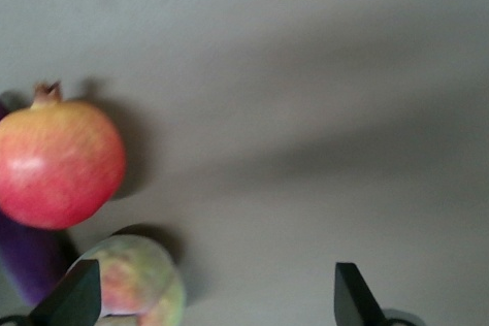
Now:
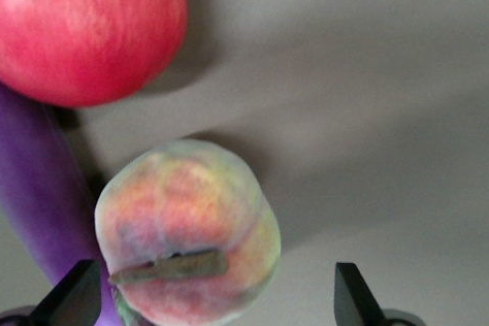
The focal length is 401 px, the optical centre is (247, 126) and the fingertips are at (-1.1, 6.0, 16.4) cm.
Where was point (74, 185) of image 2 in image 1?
[53, 258]
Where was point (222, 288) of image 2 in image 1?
out of view
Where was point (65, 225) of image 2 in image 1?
[46, 284]
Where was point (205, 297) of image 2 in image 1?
out of view
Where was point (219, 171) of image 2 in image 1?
[138, 266]
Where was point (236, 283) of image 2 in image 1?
out of view
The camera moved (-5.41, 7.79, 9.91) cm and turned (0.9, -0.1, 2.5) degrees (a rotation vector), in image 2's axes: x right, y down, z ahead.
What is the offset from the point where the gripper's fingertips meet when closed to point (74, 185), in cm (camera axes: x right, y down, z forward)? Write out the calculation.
In image 1: (53, 258)
Lens distortion: small
Corrected for the turn = (53, 258) rotated by (-0.9, 0.1, -2.5) degrees = (59, 273)
Shift in y = 273 - 185 = 88 px
Pixels from centre = 273 - 126 = 147 px
Depth = (focal length · move down - pixels from centre · move ahead) / shift = (401 · 7.79 - 147 · 9.91) / 88 = (3123.79 - 1456.77) / 88 = 1667.02 / 88 = 18.9 cm
Right of the camera = (x - centre x) · depth / focal length = (74 - 247) · 18.9 / 401 = -8.2 cm
Down from the camera = (y - centre y) · depth / focal length = (185 - 126) · 18.9 / 401 = 2.8 cm
Offset = (right, down, depth) - fingertips = (-8.2, 2.8, 18.9) - (-1.1, 6.0, 16.4) = (-7.1, -3.2, 2.5) cm
Between the fingers? no
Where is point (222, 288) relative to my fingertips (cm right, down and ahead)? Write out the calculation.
In image 1: out of view, so can't triangulate
Estimated depth ≈ 14.8 cm
Right of the camera = (x - centre x) · depth / focal length = (222 - 247) · 14.8 / 401 = -0.9 cm
Down from the camera = (y - centre y) · depth / focal length = (288 - 126) · 14.8 / 401 = 6.0 cm
Offset = (right, down, depth) - fingertips = (-0.9, 6.0, 14.8) - (-1.1, 6.0, 16.4) = (0.2, 0.0, -1.6) cm
Between the fingers? yes
